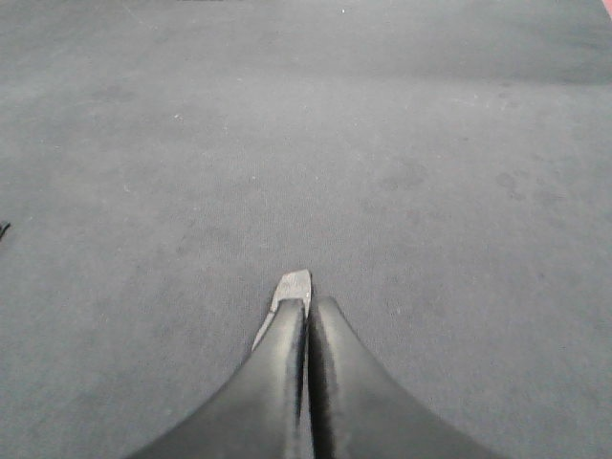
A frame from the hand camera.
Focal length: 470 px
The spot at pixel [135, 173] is 0.0 centimeters above the table.
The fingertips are 22.6 centimeters off the table.
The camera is 33.0 centimeters above the table.
